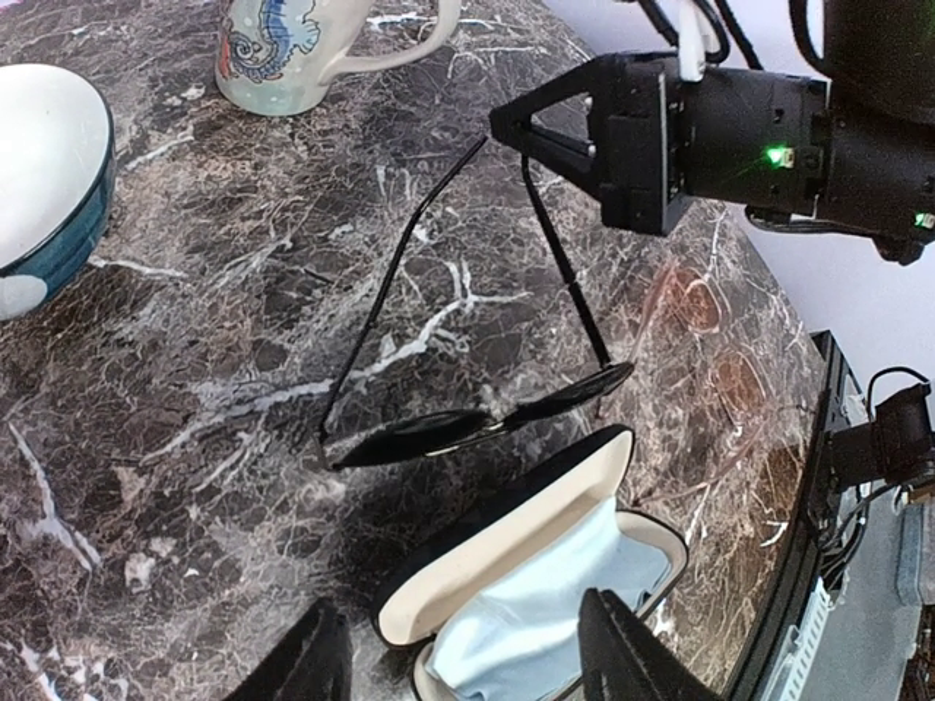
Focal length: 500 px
does the case seen at column 541, row 504 fall within 20 cm of gripper tips
Answer yes or no.
yes
by how far is the light blue cloth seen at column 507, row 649 above or below the gripper axis in the wrist cam image
(Unit: centimetres) Round it.
Target offset 11 cm down.
Is the light blue cloth left or right of the gripper, and by how much? (Unit: centimetres) Round it.
About 2 cm to the right.
How far is it, along the gripper's heading, from the fingertips to the light blue cloth? (Unit: centimetres) Round it.
6 cm more.
